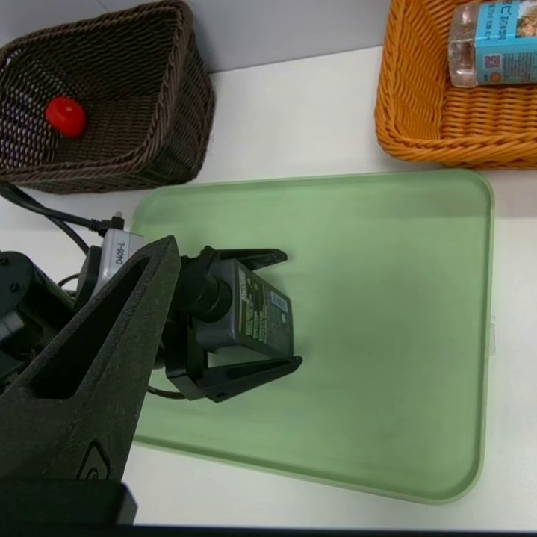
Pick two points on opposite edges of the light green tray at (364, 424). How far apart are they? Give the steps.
True size ≈ 27.4 cm
Edge pixels: (313, 178), (313, 480)
Size in the image = 480 - 178 = 302 px
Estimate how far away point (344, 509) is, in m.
0.367
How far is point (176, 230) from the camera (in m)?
0.527
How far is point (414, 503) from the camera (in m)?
0.351
